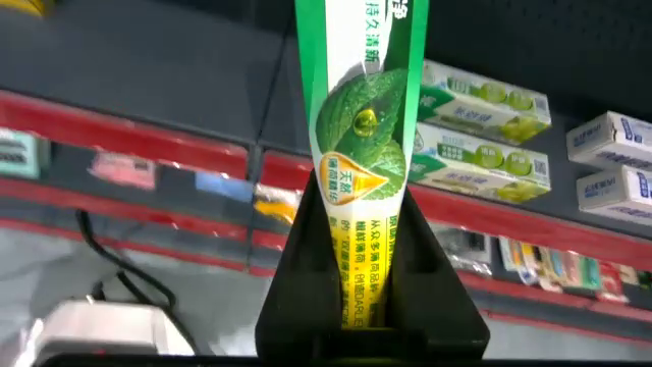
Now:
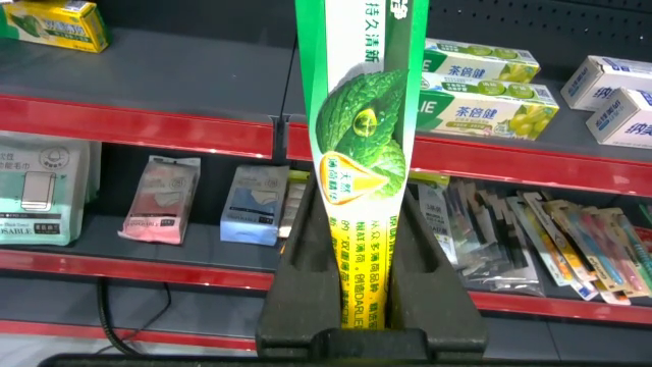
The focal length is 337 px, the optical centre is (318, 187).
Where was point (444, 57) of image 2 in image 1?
[451, 98]
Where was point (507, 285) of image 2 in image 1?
[461, 265]
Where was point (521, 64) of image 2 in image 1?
[532, 119]
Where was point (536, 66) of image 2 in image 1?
[547, 123]
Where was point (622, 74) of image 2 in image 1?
[633, 146]
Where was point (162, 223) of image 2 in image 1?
[135, 165]
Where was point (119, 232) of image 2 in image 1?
[89, 170]
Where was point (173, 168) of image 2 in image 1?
hidden
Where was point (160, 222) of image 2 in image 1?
[133, 164]
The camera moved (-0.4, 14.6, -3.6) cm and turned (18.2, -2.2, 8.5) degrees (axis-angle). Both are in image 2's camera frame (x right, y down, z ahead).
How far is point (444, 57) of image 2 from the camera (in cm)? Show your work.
In image 1: (451, 98)
Lens distortion: small
Corrected for the turn = (451, 98) rotated by (-18.2, 2.2, -8.5) degrees = (454, 187)
Parallax in y = 187 − 57 = 130 px
Pixels from centre = 187 − 187 = 0 px
Depth = (focal length × move down − pixels from centre × move ahead) ÷ parallax = (337 × 14.6 − 0 × (-3.6)) ÷ 130 = (4920.2 − 0) ÷ 130 = 4920.2 ÷ 130 = 37.8 cm
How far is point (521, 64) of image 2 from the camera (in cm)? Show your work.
In image 1: (532, 119)
Lens distortion: small
Corrected for the turn = (532, 119) rotated by (-18.2, 2.2, -8.5) degrees = (540, 195)
Parallax in y = 195 − 64 = 131 px
Pixels from centre = 195 − 187 = 8 px
Depth = (focal length × move down − pixels from centre × move ahead) ÷ parallax = (337 × 14.6 − 8 × (-3.6)) ÷ 131 = (4920.2 − (-28.8)) ÷ 131 = 4949 ÷ 131 = 37.8 cm
